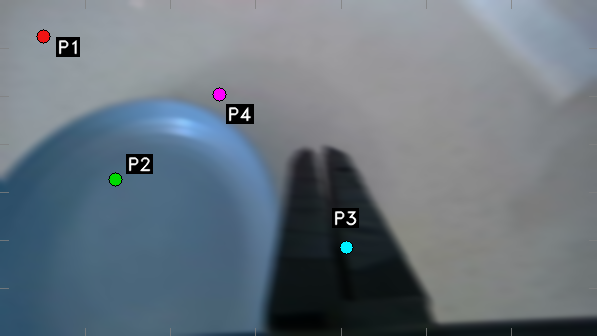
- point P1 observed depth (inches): 11.3
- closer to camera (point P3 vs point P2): point P3
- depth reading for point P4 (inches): 9.2
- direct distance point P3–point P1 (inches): 14.3
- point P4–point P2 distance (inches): 3.8
